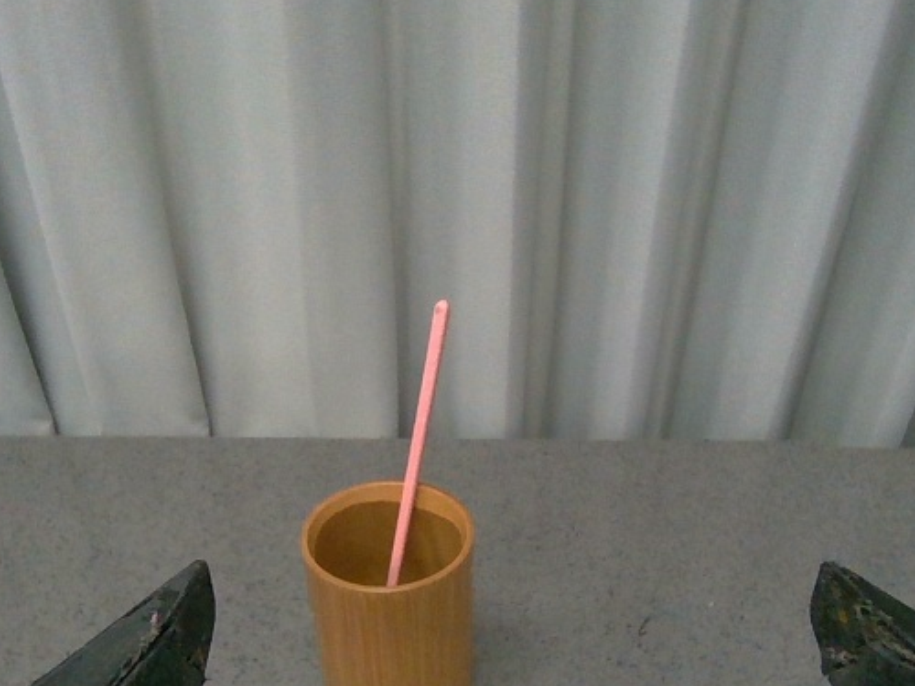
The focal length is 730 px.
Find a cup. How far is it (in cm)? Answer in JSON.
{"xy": [392, 643], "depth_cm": 33.0}
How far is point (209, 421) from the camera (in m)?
0.68
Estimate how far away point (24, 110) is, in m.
0.50
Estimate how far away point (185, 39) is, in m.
0.52
